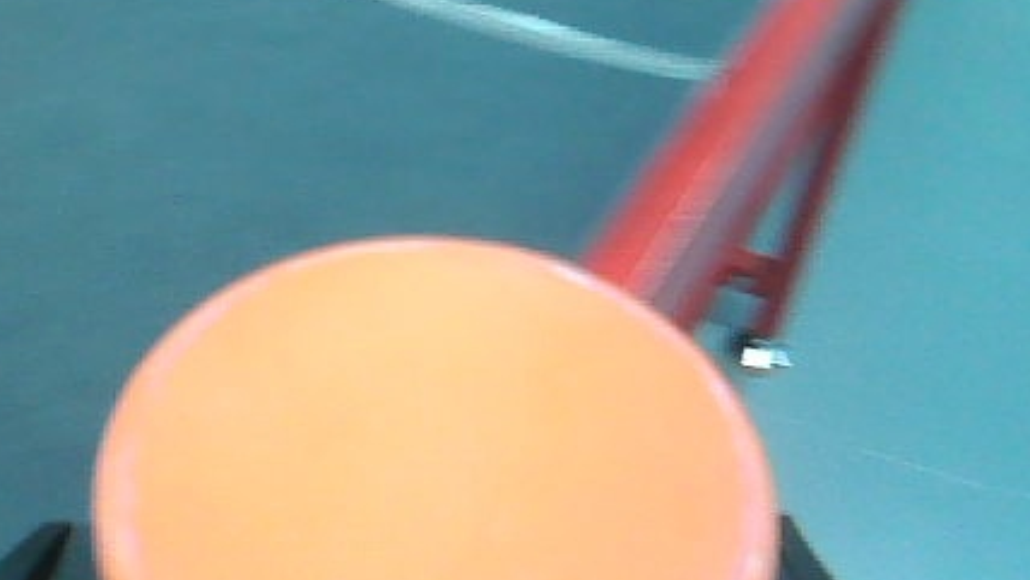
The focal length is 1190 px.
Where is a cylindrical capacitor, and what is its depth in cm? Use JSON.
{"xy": [439, 501], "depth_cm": 8.7}
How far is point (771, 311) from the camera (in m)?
1.529
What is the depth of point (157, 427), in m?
0.089
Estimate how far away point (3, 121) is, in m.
0.624
